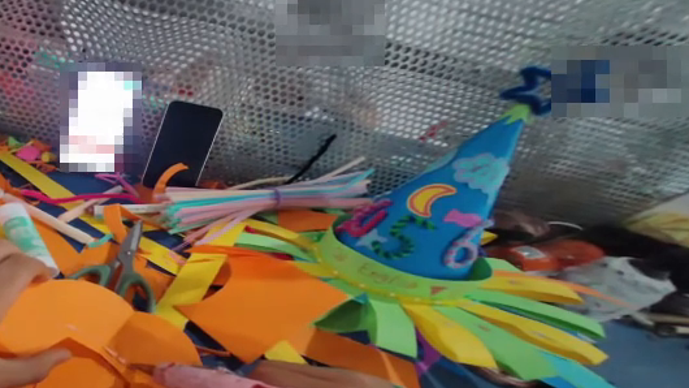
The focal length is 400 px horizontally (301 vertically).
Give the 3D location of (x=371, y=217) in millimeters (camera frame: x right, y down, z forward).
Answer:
(24, 30, 460)

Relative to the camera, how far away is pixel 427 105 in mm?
1500

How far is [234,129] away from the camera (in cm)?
128.0

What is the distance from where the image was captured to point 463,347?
1.248 ft

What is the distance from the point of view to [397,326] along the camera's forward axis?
38.0 cm

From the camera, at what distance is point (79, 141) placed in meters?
0.490

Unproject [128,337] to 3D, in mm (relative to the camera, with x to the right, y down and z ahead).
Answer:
(-138, 137, 257)

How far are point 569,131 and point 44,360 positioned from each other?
0.889m

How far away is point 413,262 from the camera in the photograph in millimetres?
443

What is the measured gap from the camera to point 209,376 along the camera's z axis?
0.215 metres

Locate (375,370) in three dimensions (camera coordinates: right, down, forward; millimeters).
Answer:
(30, 201, 393)

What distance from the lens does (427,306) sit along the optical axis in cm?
45.1

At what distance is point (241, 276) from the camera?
1.239 ft
